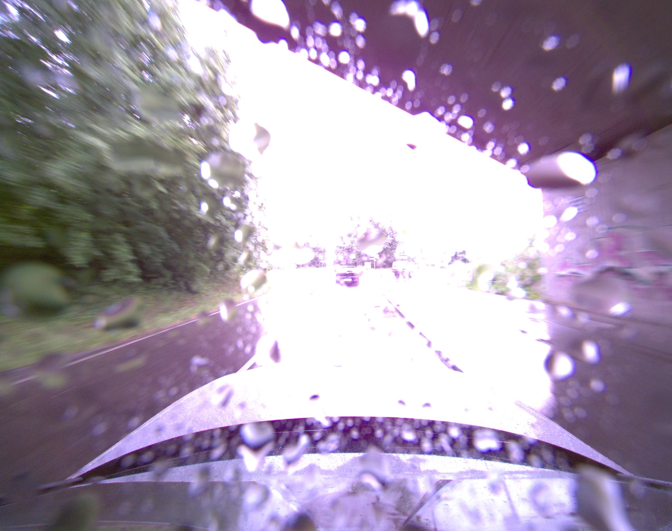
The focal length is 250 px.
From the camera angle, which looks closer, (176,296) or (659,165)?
(659,165)

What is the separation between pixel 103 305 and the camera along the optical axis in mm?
7732

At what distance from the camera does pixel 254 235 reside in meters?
15.3

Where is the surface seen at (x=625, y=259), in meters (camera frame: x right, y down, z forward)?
(6.46, -0.10, 5.70)

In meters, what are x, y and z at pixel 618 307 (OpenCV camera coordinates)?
(6.50, 1.01, 5.88)

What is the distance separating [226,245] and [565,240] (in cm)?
1186

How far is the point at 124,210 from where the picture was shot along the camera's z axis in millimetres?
7880

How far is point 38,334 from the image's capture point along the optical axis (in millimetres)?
5734

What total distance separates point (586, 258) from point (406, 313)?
4855mm

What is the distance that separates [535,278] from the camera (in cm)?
1018

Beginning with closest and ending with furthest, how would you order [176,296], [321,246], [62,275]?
[62,275] → [176,296] → [321,246]

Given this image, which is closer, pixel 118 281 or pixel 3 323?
pixel 3 323

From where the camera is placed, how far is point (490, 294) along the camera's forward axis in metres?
10.9

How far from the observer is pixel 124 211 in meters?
7.97

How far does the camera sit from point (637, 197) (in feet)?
17.8

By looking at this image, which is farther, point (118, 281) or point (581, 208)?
point (118, 281)

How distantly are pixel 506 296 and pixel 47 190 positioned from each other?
14117mm

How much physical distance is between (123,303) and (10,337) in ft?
10.3

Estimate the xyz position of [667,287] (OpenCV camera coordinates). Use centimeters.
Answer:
(646, 46, 497)

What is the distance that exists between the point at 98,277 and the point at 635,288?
50.2ft

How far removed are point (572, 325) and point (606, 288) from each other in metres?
1.99

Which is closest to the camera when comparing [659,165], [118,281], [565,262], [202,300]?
[659,165]

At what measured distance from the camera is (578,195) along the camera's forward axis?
265 inches
